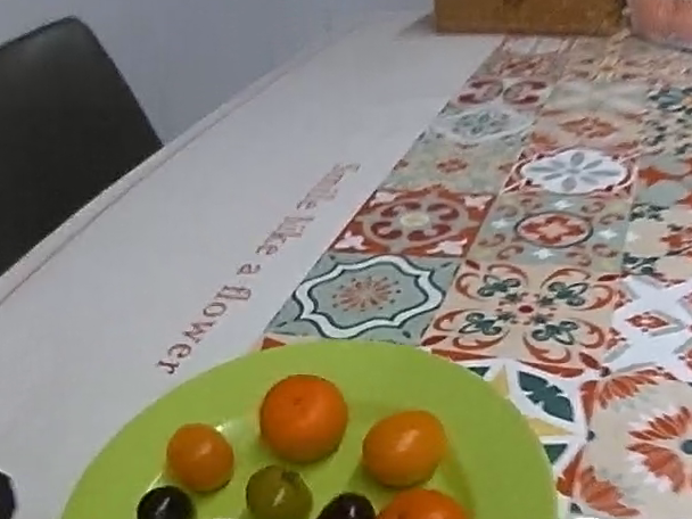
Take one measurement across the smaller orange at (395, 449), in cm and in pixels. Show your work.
Actual size ≈ 3.5 cm
Edge pixels: (362, 449), (445, 449)
Size in the image = 445 - 362 = 83 px
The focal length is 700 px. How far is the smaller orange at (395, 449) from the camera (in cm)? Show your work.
Depth = focal length · actual size / size in the image = 700 · 3.5 / 83 = 29.5 cm
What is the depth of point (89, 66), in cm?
103.3
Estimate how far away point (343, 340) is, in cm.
36.4
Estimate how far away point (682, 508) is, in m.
0.277
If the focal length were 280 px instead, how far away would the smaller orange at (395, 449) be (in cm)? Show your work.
Depth = focal length · actual size / size in the image = 280 · 3.5 / 83 = 11.8 cm
